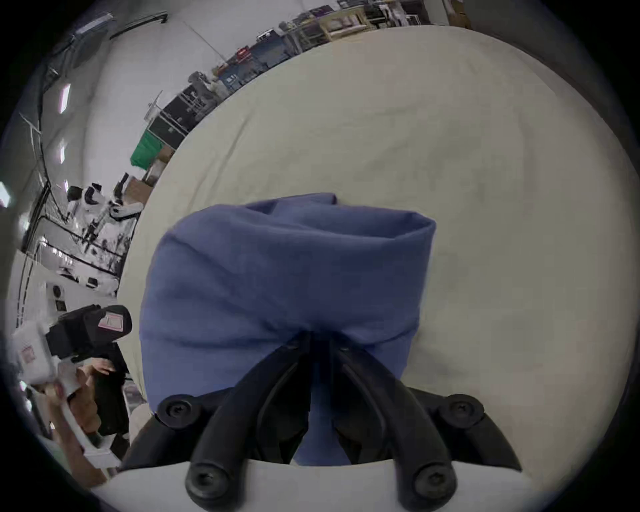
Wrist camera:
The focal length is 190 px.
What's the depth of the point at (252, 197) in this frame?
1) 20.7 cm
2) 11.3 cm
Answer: 1) 20.7 cm
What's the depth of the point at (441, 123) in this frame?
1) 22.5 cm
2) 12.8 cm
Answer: 2) 12.8 cm
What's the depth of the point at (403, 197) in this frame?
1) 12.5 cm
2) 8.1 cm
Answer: 1) 12.5 cm
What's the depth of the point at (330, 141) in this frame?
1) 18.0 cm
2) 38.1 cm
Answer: 1) 18.0 cm
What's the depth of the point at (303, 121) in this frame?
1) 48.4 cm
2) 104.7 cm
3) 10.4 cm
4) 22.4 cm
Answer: 4) 22.4 cm
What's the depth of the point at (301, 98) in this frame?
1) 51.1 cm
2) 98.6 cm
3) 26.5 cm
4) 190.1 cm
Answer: 3) 26.5 cm
